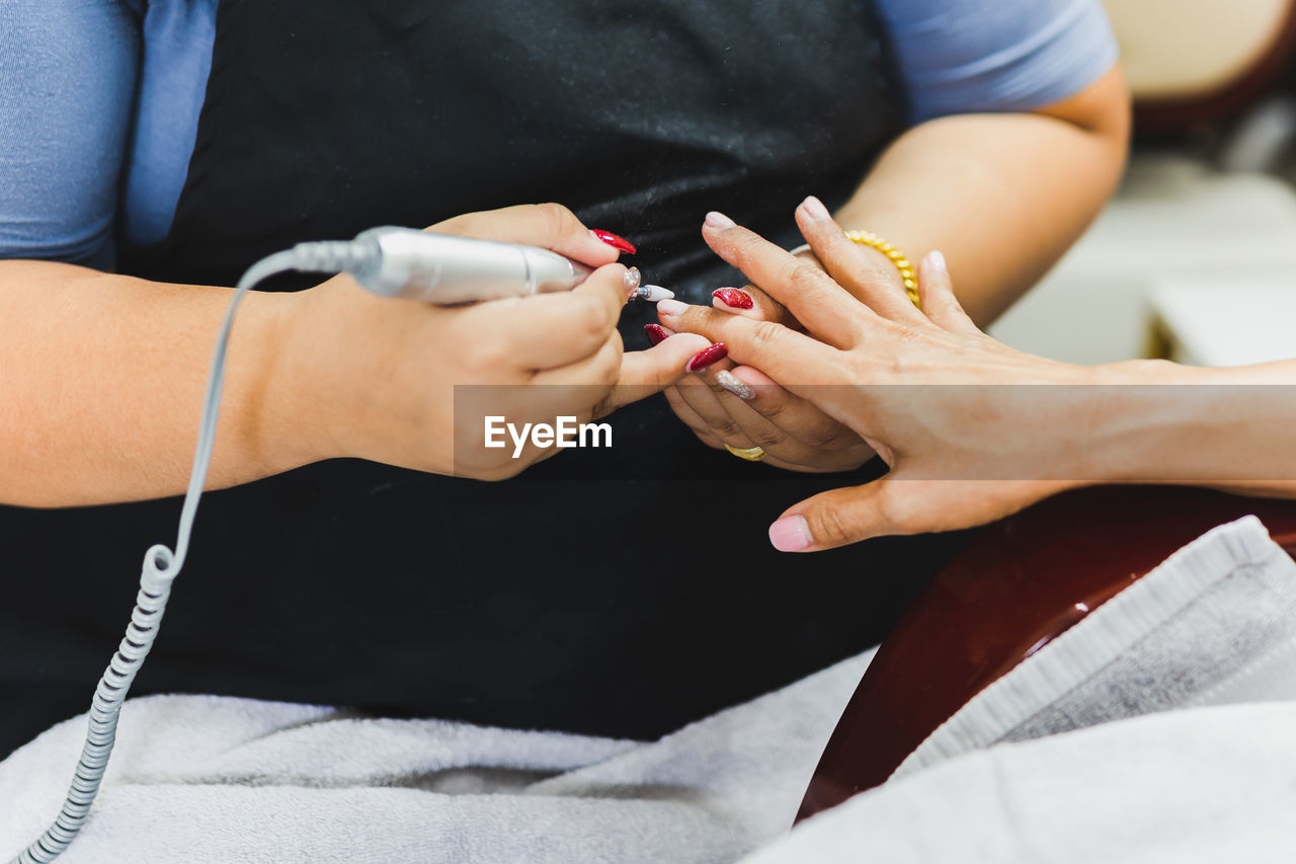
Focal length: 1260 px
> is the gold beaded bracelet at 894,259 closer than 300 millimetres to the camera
no
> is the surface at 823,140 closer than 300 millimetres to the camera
no
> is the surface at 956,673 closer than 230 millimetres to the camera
no
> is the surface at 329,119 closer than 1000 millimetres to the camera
yes
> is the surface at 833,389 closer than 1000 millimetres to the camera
yes
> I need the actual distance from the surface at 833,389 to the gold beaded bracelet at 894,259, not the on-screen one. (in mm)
Best guess: 128 millimetres.
